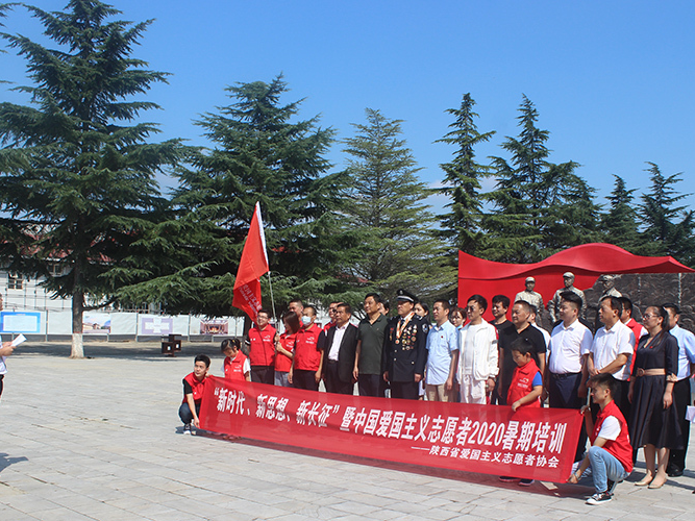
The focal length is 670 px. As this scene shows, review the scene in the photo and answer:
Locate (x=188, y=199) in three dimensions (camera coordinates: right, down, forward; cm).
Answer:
(-608, -233, 2553)

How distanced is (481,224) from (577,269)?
58.5 ft

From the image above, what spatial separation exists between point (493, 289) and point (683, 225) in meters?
28.9

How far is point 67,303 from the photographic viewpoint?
150 ft

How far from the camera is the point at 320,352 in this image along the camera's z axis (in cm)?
841

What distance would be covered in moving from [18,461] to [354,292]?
21.3m

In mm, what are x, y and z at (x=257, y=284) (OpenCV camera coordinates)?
(-1326, 363, 9883)

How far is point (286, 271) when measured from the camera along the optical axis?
2784 centimetres

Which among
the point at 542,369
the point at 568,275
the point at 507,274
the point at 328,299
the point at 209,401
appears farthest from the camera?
the point at 328,299

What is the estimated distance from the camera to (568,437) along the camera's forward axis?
537cm

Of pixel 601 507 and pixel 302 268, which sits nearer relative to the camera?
pixel 601 507

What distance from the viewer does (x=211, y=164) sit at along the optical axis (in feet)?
89.0

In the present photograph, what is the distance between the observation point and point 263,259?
9.92m

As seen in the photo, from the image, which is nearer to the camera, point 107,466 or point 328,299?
point 107,466

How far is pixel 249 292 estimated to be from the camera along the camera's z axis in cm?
997

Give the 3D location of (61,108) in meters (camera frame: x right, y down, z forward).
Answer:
(-10.33, -5.49, 24.28)

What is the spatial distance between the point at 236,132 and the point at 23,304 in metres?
24.0

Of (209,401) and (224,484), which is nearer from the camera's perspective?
(224,484)

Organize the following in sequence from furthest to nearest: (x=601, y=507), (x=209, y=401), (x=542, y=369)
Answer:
(x=209, y=401) → (x=542, y=369) → (x=601, y=507)

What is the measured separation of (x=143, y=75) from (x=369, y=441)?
71.1 ft

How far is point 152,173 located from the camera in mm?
25046

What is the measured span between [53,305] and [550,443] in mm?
45498

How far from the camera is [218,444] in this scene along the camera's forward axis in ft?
25.2
